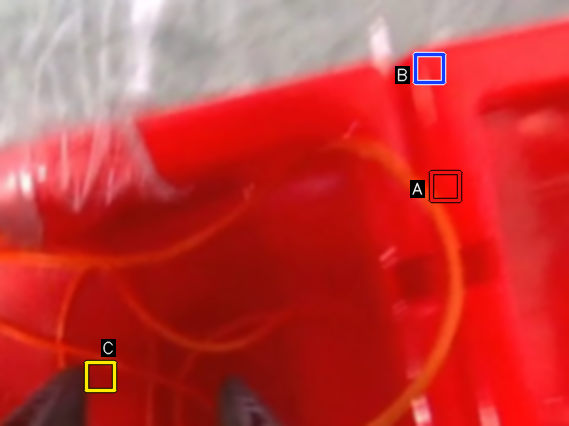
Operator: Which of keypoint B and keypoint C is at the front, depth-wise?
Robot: keypoint B
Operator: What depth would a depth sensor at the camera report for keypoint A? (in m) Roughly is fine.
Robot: 0.13
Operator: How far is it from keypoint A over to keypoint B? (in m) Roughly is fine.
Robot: 0.02
